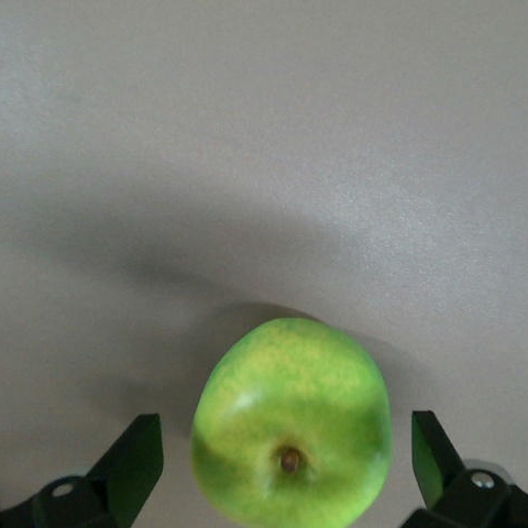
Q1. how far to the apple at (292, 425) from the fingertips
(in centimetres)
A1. The fingertips are 2.0cm from the apple at (292, 425).

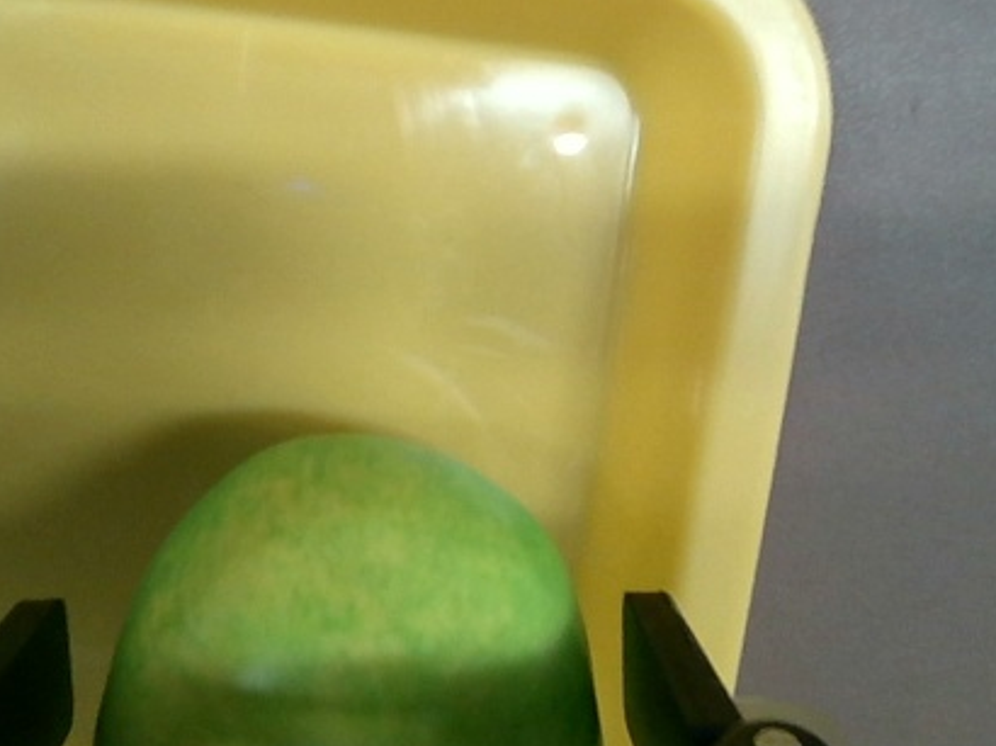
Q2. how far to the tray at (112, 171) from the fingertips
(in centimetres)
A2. The fingertips are 9.0cm from the tray at (112, 171).

